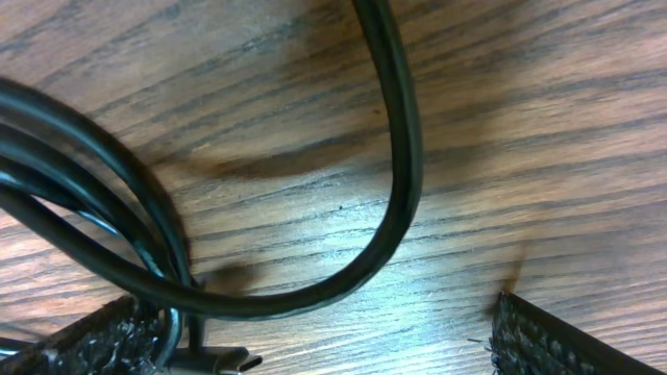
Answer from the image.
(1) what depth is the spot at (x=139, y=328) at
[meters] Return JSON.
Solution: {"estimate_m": 0.082}
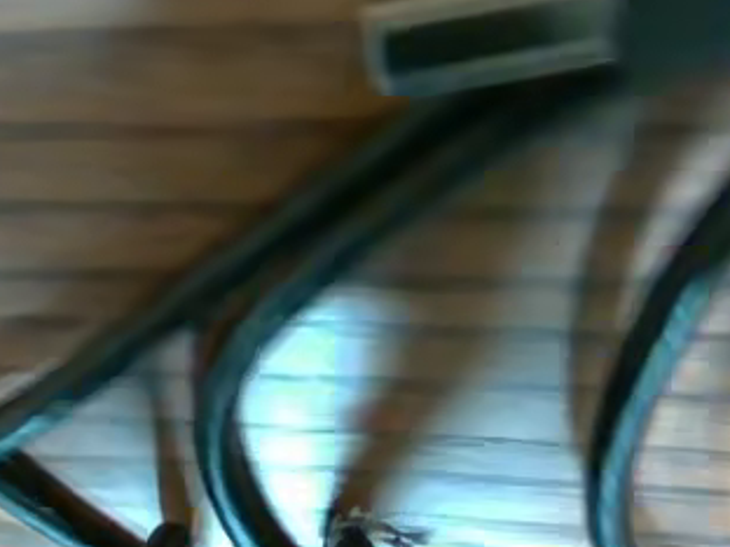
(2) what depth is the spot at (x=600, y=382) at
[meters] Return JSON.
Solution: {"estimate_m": 0.080}
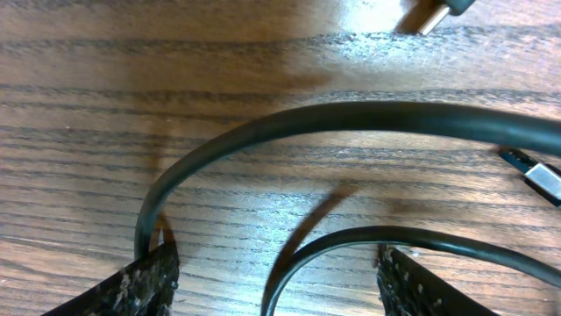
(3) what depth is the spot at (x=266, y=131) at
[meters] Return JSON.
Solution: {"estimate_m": 0.071}
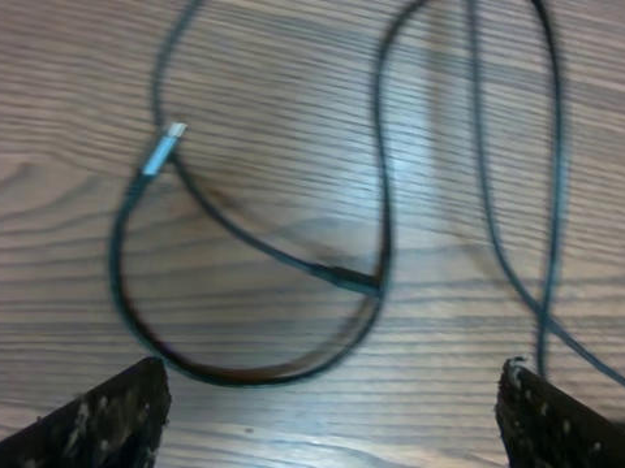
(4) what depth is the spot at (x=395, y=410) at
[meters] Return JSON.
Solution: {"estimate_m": 0.230}
